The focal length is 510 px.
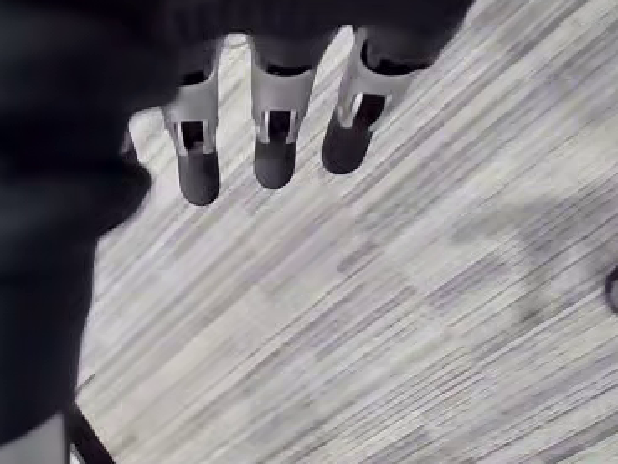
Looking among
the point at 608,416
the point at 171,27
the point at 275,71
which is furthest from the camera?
the point at 608,416

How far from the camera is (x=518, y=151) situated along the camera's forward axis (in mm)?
589

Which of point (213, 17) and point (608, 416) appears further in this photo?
point (608, 416)

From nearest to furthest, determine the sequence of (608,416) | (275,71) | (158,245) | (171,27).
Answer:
(171,27) < (275,71) < (608,416) < (158,245)

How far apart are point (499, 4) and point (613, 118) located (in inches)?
6.38

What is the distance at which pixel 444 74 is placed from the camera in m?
0.60

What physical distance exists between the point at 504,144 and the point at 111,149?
1.911 ft

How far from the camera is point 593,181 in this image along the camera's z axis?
573mm

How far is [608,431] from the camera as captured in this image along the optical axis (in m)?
0.55

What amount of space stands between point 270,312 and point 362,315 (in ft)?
0.36

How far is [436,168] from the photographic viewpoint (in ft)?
1.98

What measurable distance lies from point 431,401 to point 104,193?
0.58m

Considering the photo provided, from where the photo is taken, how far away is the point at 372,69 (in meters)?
0.13

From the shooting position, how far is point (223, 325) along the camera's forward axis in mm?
643

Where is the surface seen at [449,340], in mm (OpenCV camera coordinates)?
(150, 120, 582)

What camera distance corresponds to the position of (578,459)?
1.814 ft

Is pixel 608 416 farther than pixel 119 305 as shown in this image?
No

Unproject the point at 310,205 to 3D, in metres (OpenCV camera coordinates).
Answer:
(-0.001, -0.031, 0.623)

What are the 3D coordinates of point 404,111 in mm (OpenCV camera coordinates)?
(101, -131, 611)

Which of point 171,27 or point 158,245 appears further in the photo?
point 158,245

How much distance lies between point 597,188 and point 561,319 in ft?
0.44

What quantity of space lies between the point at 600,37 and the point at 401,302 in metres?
0.32

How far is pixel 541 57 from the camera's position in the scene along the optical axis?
23.16 inches
